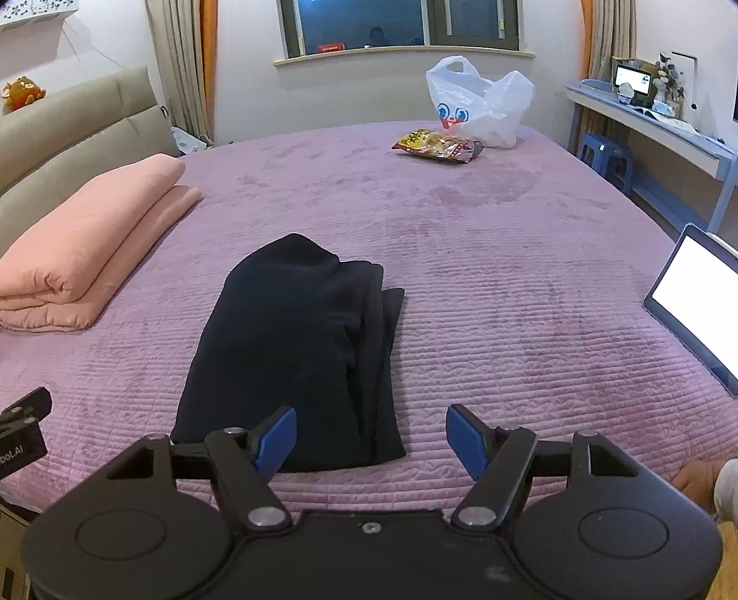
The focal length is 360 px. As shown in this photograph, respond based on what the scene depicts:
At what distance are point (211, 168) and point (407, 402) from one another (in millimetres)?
1339

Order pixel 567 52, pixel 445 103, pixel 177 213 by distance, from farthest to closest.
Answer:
pixel 567 52
pixel 445 103
pixel 177 213

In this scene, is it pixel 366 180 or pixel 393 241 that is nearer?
pixel 393 241

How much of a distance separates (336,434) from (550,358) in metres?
0.290

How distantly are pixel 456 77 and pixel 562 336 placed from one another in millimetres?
1243

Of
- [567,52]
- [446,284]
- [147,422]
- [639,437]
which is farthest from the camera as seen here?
[567,52]

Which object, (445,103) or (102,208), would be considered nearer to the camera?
(102,208)

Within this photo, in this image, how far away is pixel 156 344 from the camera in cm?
52.2

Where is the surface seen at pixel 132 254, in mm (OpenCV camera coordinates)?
(-581, -122, 731)

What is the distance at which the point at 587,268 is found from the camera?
1.831ft

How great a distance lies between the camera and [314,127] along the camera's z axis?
2.156 meters

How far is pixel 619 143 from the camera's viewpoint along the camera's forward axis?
5.775 feet

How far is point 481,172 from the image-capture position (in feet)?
3.090

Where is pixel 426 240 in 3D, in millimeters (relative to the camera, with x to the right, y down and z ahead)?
(110, -116, 674)

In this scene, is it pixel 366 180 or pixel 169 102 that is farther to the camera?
pixel 169 102

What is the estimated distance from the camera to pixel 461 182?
0.891m

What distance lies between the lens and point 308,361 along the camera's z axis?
371mm

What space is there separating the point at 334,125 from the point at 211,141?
0.878 meters

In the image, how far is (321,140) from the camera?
1.407 metres

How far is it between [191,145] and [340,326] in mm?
2242

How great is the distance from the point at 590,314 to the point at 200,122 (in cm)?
250.3

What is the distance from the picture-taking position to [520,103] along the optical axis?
1.077 metres

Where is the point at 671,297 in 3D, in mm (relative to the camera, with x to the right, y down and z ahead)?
(497, -15, 428)
